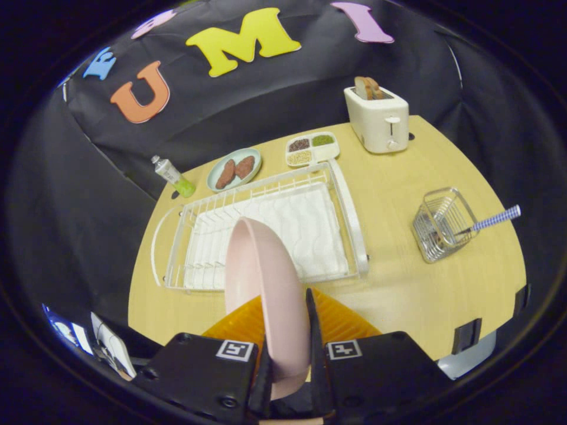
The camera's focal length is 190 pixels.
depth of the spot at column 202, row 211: 55.2 cm
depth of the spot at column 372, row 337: 6.3 cm
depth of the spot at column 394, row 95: 32.4 cm
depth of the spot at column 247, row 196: 52.6 cm
